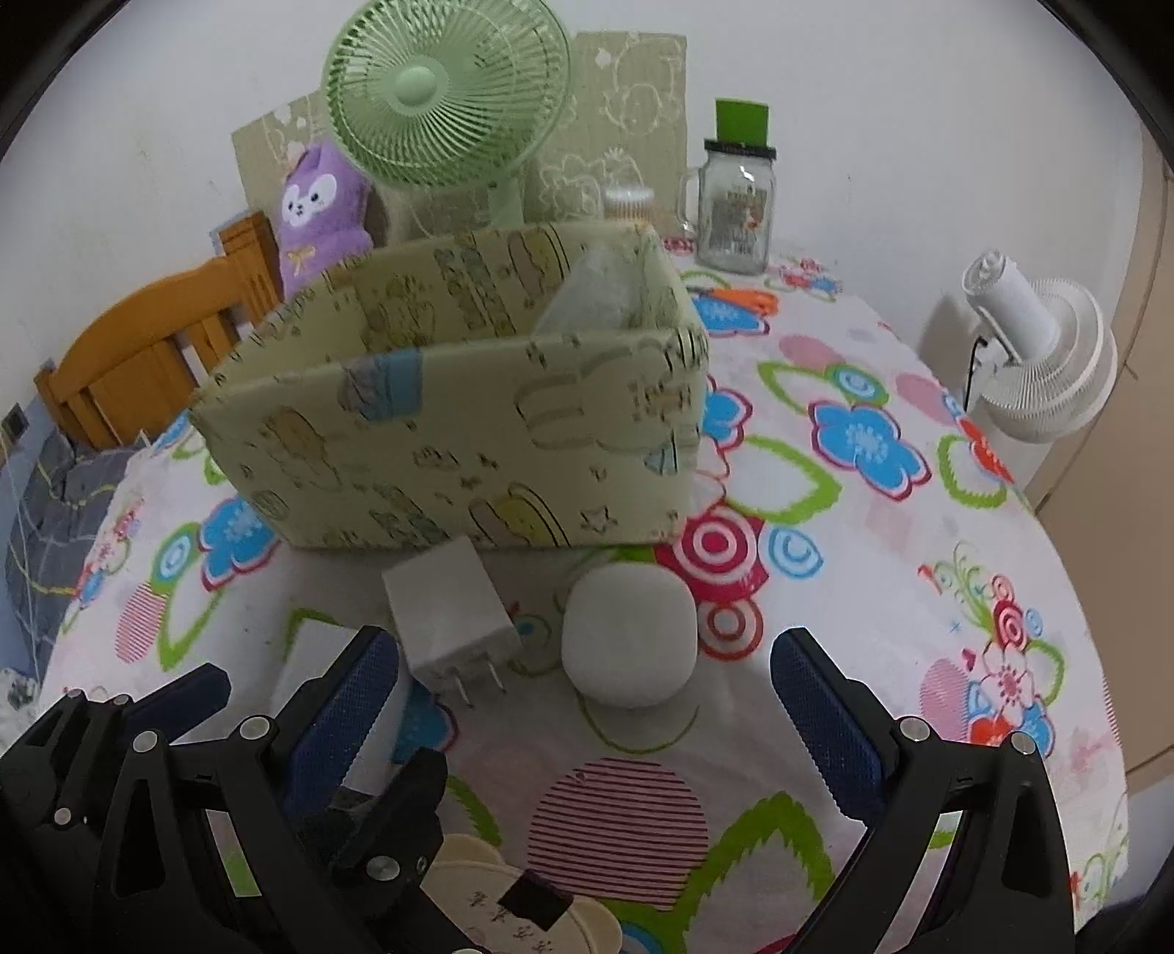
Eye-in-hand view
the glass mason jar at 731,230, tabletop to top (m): 0.129
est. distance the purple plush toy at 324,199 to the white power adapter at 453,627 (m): 0.510
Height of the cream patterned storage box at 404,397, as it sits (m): 0.100
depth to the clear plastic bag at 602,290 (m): 0.194
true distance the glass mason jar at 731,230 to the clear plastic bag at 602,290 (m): 0.277
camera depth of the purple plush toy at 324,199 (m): 0.365
